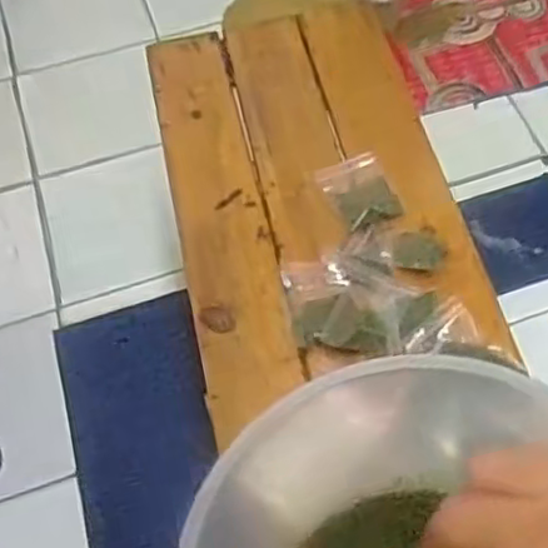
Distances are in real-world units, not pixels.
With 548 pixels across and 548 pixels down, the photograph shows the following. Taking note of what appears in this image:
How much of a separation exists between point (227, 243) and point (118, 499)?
1.543 ft

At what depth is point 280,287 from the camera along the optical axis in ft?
2.62

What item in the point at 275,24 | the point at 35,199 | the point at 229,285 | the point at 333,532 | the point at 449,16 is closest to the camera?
the point at 333,532

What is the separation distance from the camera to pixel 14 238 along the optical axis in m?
1.48

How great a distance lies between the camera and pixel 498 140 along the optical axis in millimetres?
1505

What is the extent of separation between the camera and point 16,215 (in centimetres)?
149.1

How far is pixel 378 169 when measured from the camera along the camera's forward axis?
866mm

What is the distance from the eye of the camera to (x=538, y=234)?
1.37 meters

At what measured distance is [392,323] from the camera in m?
0.75

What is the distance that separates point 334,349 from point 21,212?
0.91 metres

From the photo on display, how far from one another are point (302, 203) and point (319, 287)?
0.12m

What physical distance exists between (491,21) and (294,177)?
3.231ft

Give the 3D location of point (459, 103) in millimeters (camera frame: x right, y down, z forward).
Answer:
(365, -335, 1552)

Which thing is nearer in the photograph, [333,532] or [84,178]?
[333,532]

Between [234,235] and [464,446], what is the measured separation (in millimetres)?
338

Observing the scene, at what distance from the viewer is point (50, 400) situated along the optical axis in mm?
1405

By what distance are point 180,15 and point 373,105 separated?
1.07 meters

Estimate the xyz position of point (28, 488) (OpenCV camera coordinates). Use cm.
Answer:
(-38.6, 34.1, 131.1)

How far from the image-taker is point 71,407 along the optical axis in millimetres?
1235

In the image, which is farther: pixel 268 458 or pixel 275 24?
pixel 275 24

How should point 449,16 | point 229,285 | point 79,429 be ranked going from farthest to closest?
1. point 449,16
2. point 79,429
3. point 229,285

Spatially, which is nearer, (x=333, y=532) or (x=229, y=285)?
(x=333, y=532)

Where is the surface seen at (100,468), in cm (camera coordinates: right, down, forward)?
(-24.2, 27.6, 115.9)
